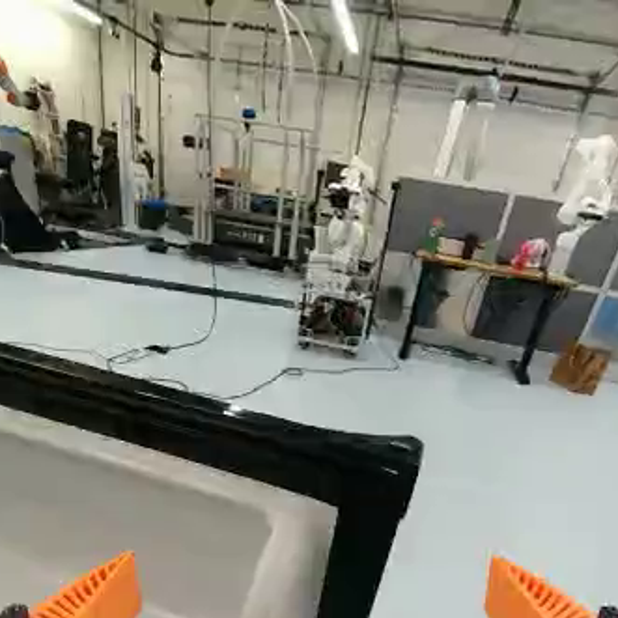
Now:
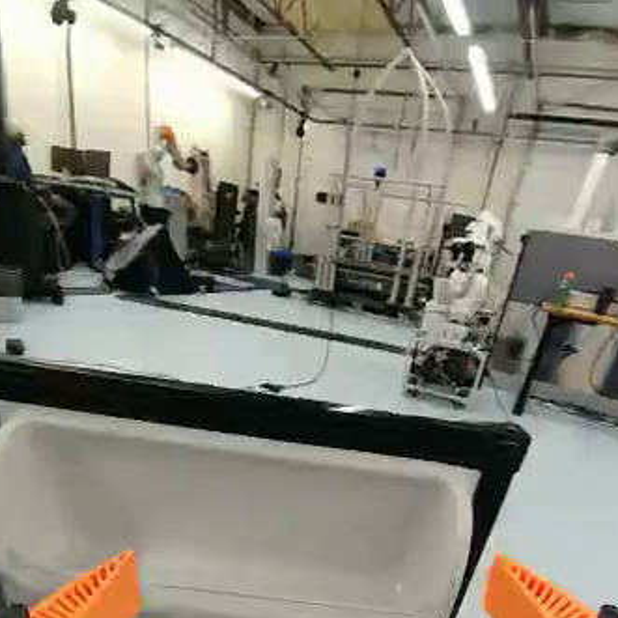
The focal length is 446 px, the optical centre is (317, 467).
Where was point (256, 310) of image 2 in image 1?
[130, 268]
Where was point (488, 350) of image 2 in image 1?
[371, 298]
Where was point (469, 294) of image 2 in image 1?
[348, 242]
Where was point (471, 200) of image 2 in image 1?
[344, 147]
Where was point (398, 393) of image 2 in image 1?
[291, 346]
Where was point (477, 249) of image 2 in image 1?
[351, 195]
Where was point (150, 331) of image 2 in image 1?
[7, 295]
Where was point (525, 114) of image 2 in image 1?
[388, 58]
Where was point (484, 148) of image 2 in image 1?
[352, 91]
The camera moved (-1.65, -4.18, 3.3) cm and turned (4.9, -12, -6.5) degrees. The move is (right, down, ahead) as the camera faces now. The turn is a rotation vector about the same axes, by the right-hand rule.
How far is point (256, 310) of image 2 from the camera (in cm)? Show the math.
Same point in image 1: (130, 268)
Lens distortion: small
Corrected for the turn = (130, 268) rotated by (-4.9, 12, 6.5) degrees = (256, 309)
Disparity in y = 309 - 310 = -1 px, too small to triangulate
Depth ≈ 521.9 cm
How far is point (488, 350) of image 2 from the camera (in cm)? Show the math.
Same point in image 1: (371, 298)
Lens distortion: small
Corrected for the turn = (371, 298) rotated by (-4.9, 12, 6.5) degrees = (484, 345)
Disparity in y = 345 - 350 = -5 px, too small to triangulate
Depth ≈ 299.1 cm
